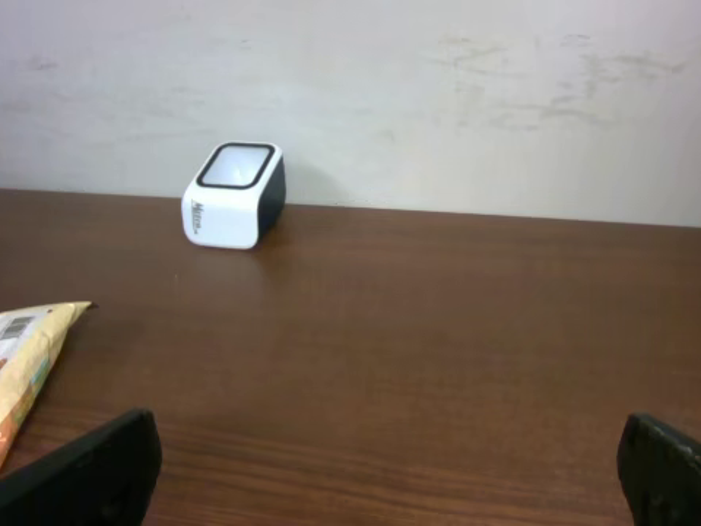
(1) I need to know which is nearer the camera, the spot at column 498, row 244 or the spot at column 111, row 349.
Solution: the spot at column 111, row 349
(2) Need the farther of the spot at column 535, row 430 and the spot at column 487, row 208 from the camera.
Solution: the spot at column 487, row 208
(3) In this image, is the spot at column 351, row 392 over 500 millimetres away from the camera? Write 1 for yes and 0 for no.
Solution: 0
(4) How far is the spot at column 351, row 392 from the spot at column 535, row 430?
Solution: approximately 129 millimetres
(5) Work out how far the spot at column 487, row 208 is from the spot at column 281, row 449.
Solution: approximately 422 millimetres
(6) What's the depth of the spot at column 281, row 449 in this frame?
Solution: approximately 303 millimetres
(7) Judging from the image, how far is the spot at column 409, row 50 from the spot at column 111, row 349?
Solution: approximately 432 millimetres
